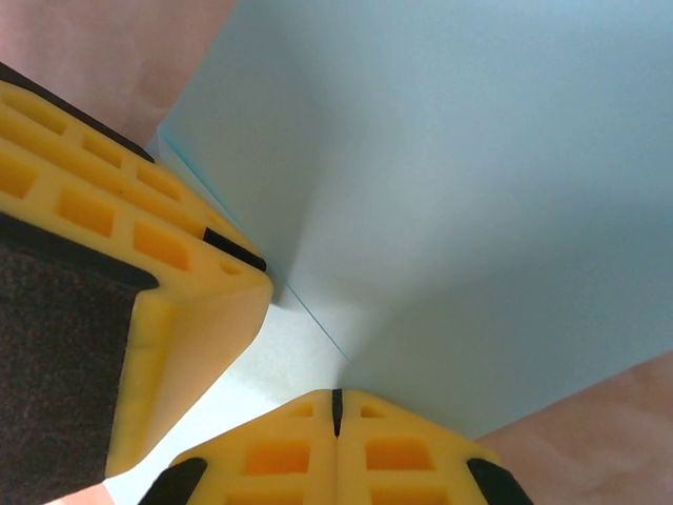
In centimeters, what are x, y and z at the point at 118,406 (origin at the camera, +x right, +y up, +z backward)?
(-3.1, -2.1, -5.8)

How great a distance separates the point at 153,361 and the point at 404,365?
5.0 cm

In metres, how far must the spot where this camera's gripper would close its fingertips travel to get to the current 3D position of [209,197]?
0.059

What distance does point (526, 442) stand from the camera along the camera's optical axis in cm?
7.9

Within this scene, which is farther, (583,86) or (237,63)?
(237,63)

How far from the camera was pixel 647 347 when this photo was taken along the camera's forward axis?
68mm

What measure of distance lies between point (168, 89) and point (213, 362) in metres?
0.065

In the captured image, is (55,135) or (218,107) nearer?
(55,135)

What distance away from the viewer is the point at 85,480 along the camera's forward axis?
61mm

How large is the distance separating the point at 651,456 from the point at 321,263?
0.227 feet

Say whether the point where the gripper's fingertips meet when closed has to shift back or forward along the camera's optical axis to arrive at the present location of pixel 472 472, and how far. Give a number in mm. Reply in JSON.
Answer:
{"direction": "back", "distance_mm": 34}

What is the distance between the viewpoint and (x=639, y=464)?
2.83 inches

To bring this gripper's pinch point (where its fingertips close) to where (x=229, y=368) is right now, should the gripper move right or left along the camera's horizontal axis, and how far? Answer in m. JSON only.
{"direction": "left", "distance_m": 0.028}

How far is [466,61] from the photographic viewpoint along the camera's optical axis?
0.070 metres

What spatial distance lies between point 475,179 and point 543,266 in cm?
1.9

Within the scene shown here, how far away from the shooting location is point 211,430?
11.5 centimetres

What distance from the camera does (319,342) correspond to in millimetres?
94

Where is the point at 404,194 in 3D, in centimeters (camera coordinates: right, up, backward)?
(1.3, 1.2, -7.9)

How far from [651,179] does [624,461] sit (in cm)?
4.9

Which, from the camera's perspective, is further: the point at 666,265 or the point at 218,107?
the point at 218,107

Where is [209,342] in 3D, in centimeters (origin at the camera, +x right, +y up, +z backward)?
(-2.2, -1.4, -7.0)

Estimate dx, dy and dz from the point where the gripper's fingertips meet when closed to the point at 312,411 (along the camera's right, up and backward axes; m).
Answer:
(-0.005, 0.005, 0.013)

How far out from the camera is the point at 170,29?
93 mm

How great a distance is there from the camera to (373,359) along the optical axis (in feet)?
0.293
